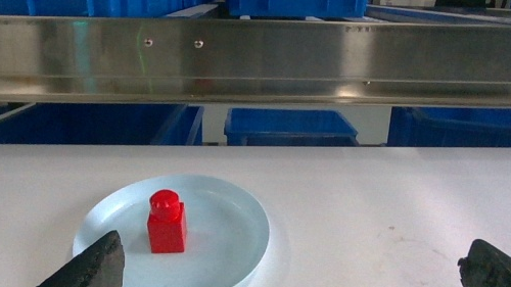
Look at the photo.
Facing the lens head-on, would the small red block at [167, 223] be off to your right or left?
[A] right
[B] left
[A] right
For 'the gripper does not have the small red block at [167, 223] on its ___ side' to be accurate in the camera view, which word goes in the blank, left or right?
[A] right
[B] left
[A] right
